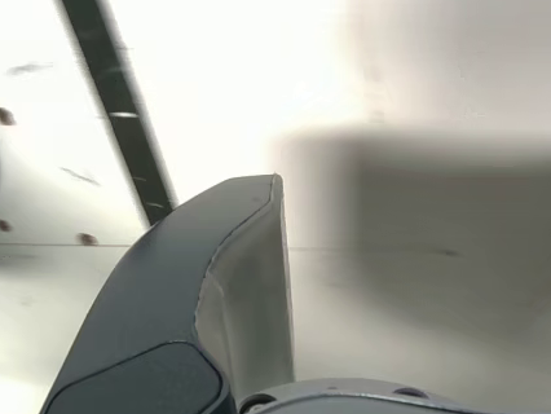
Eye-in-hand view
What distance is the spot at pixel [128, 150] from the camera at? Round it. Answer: 22 cm
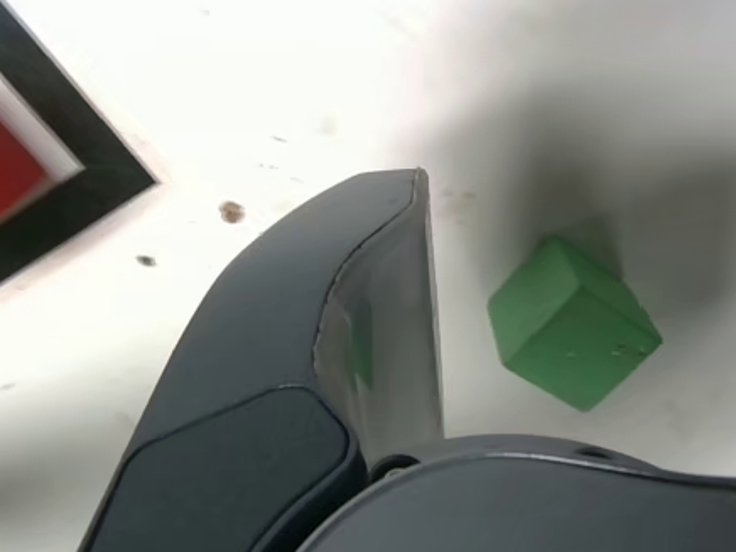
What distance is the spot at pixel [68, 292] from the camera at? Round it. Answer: 26 cm
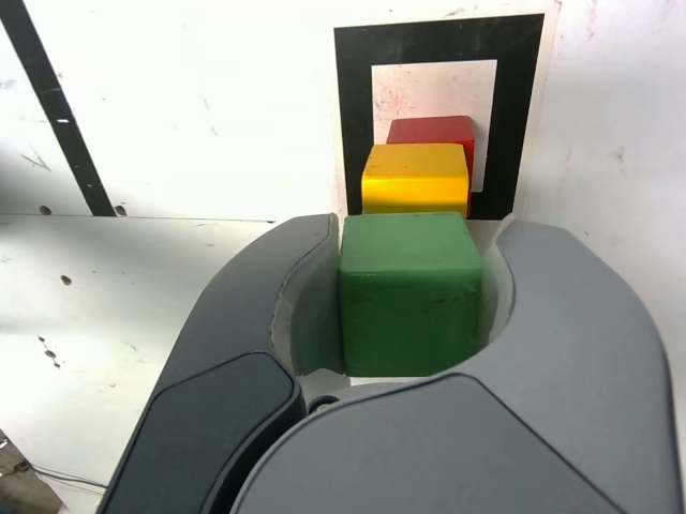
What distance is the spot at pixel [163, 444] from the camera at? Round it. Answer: 6 cm
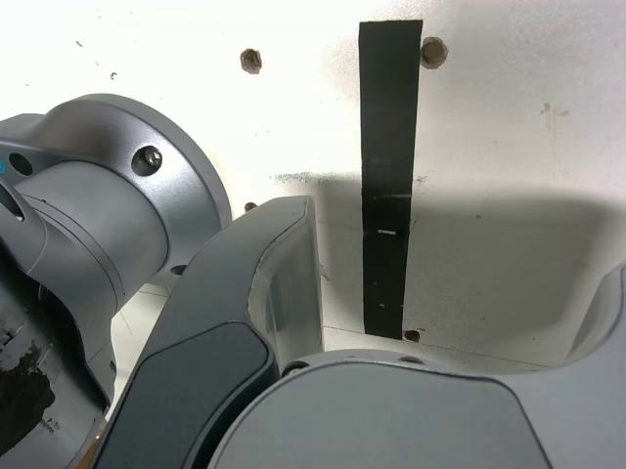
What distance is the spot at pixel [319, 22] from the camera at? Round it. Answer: 13 cm
